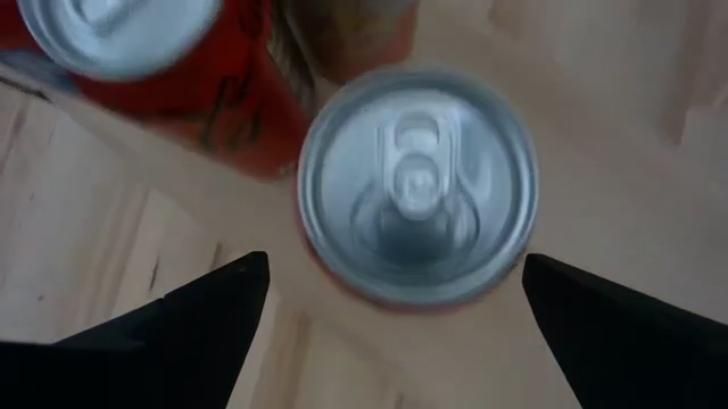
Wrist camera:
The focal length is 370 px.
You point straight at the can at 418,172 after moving 0 cm to the right and 3 cm up.
